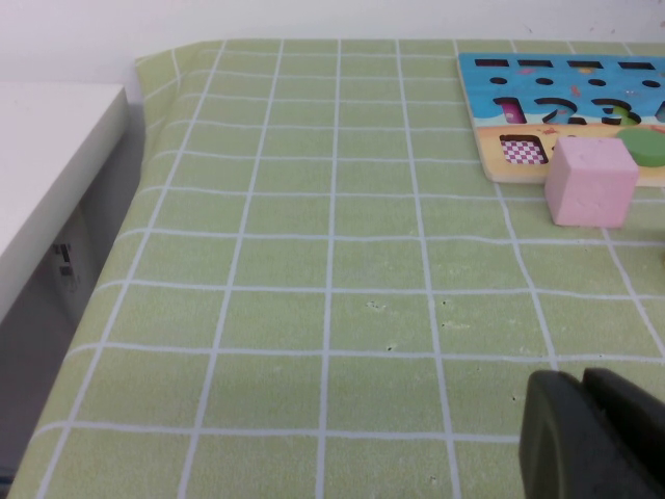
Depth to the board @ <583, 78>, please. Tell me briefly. Depth: 530 mm.
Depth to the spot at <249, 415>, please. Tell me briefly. Depth: 270 mm.
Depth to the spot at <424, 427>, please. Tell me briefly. Depth: 267 mm.
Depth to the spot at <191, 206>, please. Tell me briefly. Depth: 395 mm.
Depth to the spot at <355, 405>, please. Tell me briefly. Depth: 275 mm.
